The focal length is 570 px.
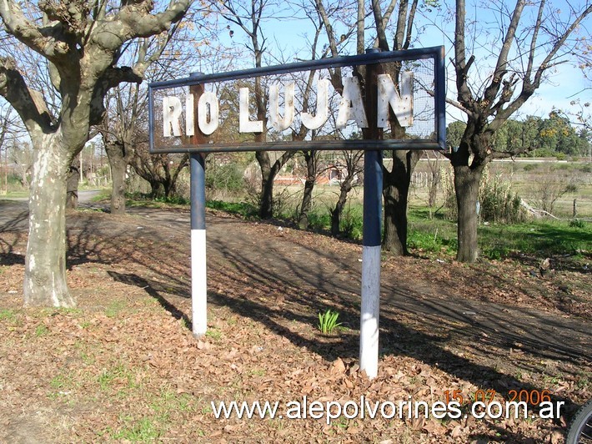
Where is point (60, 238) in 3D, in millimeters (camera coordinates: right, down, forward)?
(-2881, 199, 7004)

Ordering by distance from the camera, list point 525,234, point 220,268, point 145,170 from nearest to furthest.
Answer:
point 220,268 → point 525,234 → point 145,170

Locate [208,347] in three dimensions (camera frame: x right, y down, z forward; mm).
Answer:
(-894, 1275, 5820)

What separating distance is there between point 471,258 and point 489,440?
9.10 meters

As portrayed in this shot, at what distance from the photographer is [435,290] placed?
1008 cm

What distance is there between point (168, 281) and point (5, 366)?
16.5 feet

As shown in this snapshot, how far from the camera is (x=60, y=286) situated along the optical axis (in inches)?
277

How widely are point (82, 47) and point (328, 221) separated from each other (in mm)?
14313

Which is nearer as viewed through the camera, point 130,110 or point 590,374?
point 590,374

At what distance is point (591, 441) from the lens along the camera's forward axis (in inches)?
128

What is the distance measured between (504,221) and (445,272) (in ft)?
37.9

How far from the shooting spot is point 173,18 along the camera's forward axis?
660 cm

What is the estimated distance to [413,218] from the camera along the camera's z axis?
79.2 ft

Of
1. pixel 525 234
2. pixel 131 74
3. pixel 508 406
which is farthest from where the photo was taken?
pixel 525 234

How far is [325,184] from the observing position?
76.0 feet

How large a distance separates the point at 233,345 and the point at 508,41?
9343mm

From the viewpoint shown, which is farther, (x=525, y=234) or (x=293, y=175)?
(x=293, y=175)

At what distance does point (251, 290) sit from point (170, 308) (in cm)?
236

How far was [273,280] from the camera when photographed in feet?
35.5

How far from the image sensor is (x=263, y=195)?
19.9m

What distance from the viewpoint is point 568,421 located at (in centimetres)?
396

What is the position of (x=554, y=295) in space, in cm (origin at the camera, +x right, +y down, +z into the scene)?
(441, 124, 977)

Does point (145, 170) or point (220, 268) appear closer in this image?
point (220, 268)
